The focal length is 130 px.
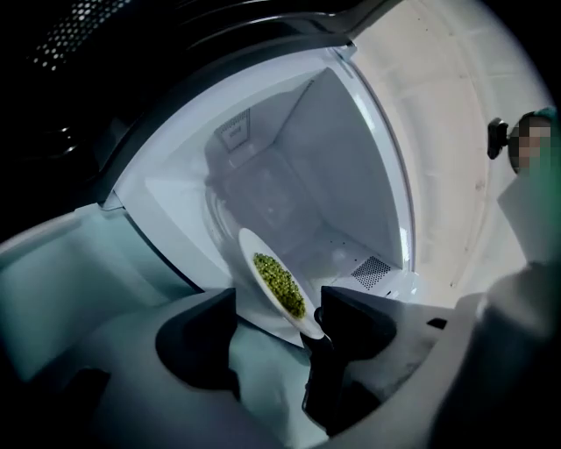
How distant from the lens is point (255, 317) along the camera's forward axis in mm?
130

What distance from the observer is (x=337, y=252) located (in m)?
0.283

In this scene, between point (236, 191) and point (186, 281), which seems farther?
point (236, 191)

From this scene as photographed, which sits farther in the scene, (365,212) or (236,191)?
(236,191)

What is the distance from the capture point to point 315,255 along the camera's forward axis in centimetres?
32.2

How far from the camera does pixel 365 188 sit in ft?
0.501

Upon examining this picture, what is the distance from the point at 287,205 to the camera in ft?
1.212

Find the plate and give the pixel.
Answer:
[251, 245]

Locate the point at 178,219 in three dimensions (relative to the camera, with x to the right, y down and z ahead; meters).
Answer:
(-0.085, -0.004, 0.095)

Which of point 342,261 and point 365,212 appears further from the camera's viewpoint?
point 342,261

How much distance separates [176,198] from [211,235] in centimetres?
4.8

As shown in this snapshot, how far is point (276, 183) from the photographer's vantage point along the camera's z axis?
34.6 cm

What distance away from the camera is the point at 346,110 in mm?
93

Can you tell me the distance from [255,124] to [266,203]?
0.205 meters

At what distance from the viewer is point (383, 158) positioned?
0.326 feet

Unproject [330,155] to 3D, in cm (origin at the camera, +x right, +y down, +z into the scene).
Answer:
(7.5, -10.1, 17.3)

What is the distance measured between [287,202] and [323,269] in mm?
200

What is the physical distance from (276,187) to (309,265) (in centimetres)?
21.9
